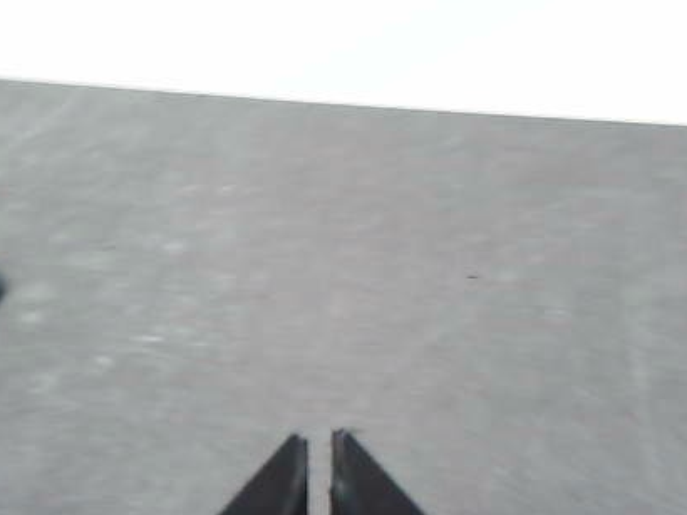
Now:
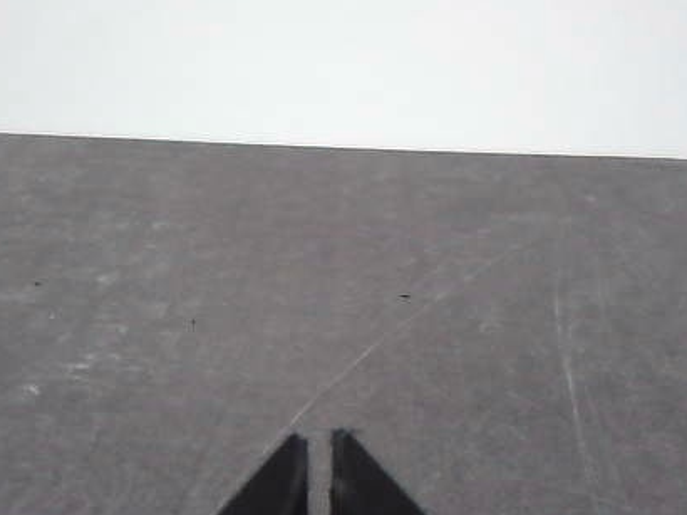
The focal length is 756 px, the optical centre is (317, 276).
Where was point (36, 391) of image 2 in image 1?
[108, 364]
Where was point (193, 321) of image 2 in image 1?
[258, 295]
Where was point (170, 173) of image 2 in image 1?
[235, 133]
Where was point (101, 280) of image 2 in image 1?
[169, 249]
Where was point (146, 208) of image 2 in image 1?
[212, 171]
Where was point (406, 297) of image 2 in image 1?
[473, 278]
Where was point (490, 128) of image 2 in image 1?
[565, 92]
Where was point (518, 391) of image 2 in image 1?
[584, 386]
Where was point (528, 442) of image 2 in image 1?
[593, 442]
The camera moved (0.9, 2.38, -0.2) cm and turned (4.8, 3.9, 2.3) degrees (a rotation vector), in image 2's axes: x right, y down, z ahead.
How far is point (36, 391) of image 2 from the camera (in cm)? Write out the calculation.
Match in image 1: (108, 364)
Lens distortion: small
With the camera's turn undone = (108, 364) rotated by (-4.8, -3.9, -2.3) degrees = (53, 441)
Parallax in y = 441 - 391 = 50 px
Pixels from centre = 441 - 276 = 165 px
Depth = (focal length × move down - pixels from centre × move ahead) / parallax = (756 × 2.38 - 165 × (-0.2)) / 50 = (1799.28 - (-33)) / 50 = 1832.28 / 50 = 36.6 cm
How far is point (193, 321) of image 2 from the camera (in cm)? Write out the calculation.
Match in image 1: (258, 295)
Lens distortion: small
With the camera's turn undone = (258, 295) rotated by (-4.8, -3.9, -2.3) degrees = (207, 362)
Parallax in y = 362 - 321 = 41 px
Pixels from centre = 362 - 276 = 86 px
Depth = (focal length × move down - pixels from centre × move ahead) / parallax = (756 × 2.38 - 86 × (-0.2)) / 41 = (1799.28 - (-17.2)) / 41 = 1816.48 / 41 = 44.3 cm
